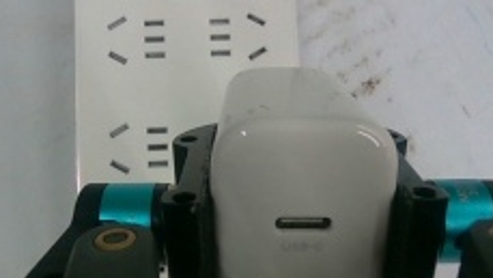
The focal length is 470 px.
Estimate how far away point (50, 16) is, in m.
0.21
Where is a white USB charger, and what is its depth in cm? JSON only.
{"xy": [298, 244], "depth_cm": 8.5}
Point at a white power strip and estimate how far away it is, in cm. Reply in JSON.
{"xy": [184, 33], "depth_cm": 18.1}
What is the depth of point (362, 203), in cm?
8.3
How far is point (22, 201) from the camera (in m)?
0.20
